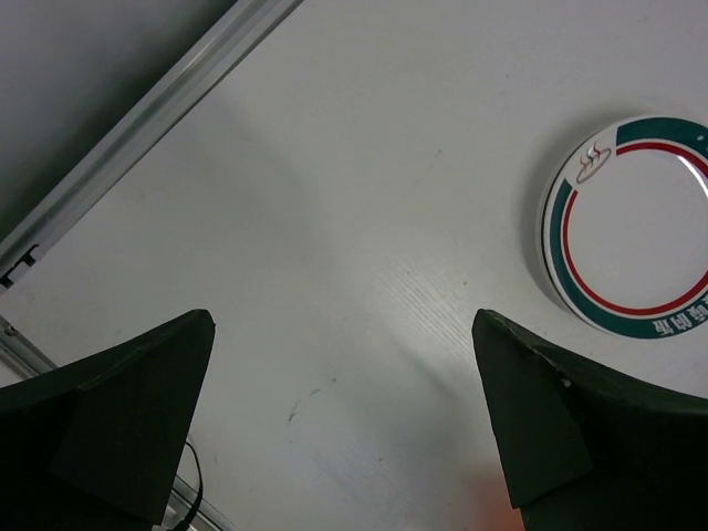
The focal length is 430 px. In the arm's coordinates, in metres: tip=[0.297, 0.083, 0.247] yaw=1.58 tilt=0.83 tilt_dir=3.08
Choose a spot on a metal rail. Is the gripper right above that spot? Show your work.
Metal rail: at (144, 117)
Going straight down, the gripper lands at: (330, 273)
Offset right in the picture ~ -0.162 m
Offset up in the picture ~ 0.138 m
Picture right, in the arm's axes = (cos(yaw), sin(yaw)) = (cos(1.58), sin(1.58)) = (-0.009, 1.000)
Picture up, in the arm's axes = (-sin(yaw), cos(yaw)) = (-1.000, -0.009)
Move = offset right * picture right + offset up * picture up = -0.162 * (-0.009, 1.000) + 0.138 * (-1.000, -0.009) = (-0.137, -0.163) m
Target = tip + move = (0.297, 0.083) + (-0.137, -0.163) = (0.160, -0.080) m
Length of the move = sqrt((-0.137)**2 + (-0.163)**2) = 0.213 m
Lined up (within 0.02 m)? 0.213 >= 0.02, so no
